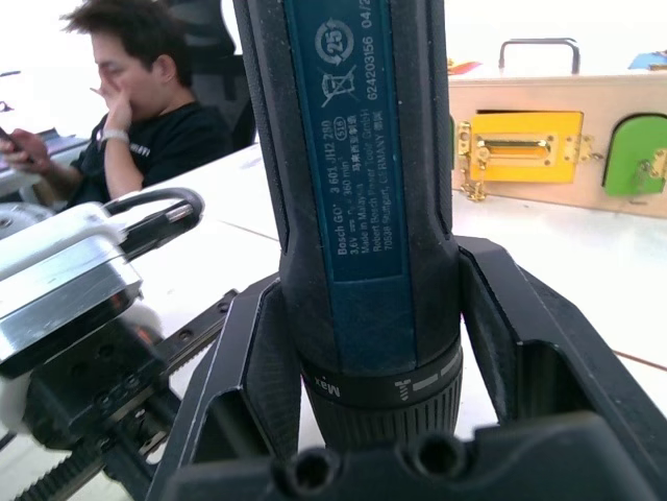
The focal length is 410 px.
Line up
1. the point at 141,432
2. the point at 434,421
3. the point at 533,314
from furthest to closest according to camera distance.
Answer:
the point at 141,432
the point at 434,421
the point at 533,314

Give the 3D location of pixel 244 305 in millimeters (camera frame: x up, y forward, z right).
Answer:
(-11, 80, -18)

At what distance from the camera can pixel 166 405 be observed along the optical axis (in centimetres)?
13.8

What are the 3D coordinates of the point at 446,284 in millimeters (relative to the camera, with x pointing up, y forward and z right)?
(-7, 78, 21)

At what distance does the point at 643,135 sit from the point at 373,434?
1.182 feet

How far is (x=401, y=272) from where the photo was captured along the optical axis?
72 millimetres

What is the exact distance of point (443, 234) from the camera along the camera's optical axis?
74 mm

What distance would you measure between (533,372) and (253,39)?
68 mm

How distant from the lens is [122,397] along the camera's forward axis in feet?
0.42

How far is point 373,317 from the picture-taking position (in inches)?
2.97

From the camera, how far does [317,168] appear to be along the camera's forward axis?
6.7 cm

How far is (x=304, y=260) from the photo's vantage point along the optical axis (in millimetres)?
75

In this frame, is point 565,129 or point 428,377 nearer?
point 428,377

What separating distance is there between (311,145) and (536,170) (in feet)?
1.22

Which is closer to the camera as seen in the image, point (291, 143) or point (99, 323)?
point (291, 143)

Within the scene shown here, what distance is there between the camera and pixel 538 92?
350mm

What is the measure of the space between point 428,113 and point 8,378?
127mm

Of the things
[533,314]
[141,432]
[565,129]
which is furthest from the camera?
[565,129]

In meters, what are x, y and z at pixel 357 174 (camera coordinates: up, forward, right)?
(0.012, 0.067, 0.004)

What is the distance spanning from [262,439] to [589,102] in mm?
383

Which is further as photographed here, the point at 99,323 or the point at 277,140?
the point at 99,323

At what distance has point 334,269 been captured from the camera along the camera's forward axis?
0.07m
